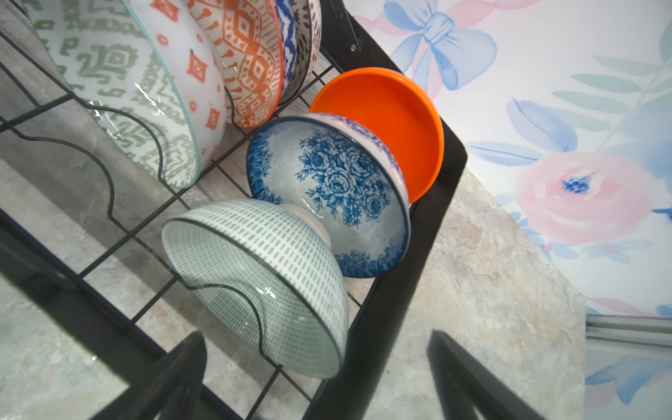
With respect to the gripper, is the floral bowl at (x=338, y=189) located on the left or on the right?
right

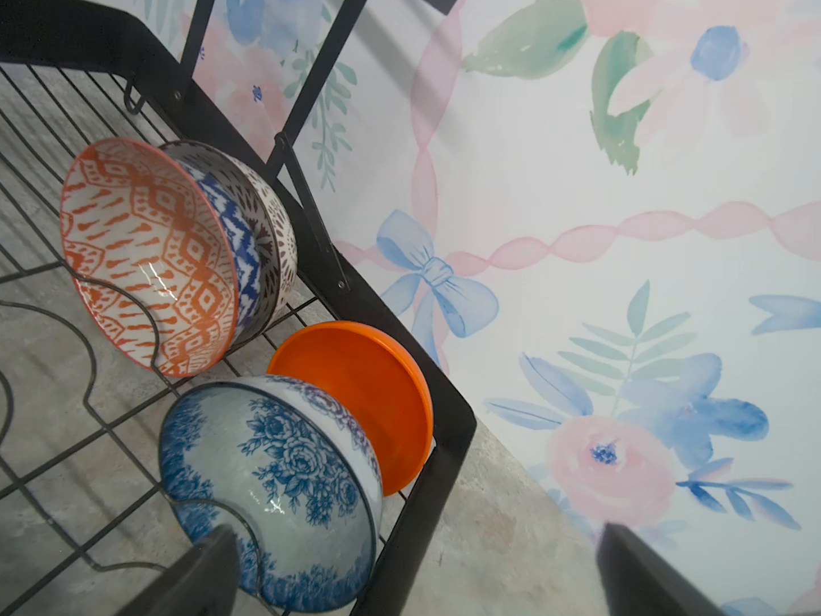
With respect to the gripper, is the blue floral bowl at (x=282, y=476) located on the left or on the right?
left

